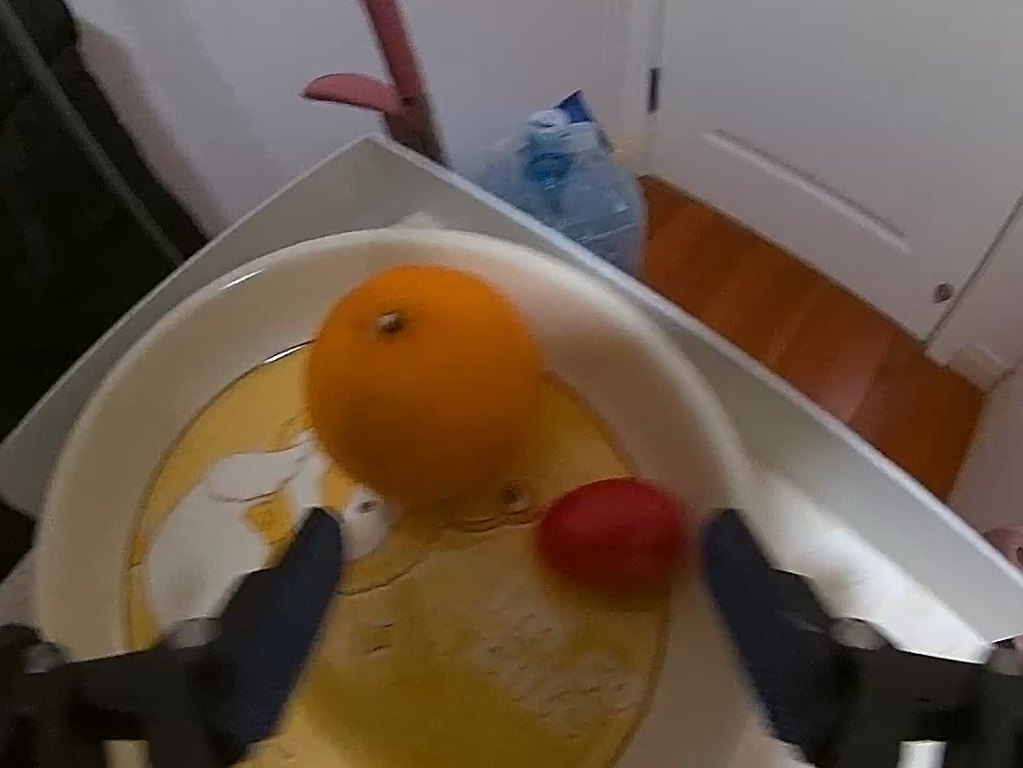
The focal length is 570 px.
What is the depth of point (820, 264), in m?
1.091
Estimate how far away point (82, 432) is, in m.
0.137
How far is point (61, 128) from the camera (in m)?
0.291
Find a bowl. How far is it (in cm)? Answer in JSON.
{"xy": [659, 409], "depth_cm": 13.9}
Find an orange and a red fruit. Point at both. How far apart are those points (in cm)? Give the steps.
Orange: at (423, 367), depth ≈ 12.0 cm
Red fruit: at (612, 534), depth ≈ 11.5 cm
Offset across the image ≈ 5.3 cm
Depth offset = 12.0 - 11.5 = 0.5 cm
Distance = √(offset across the image² + depth offset²) = √(5.3² + 0.5²) = 5.3 cm
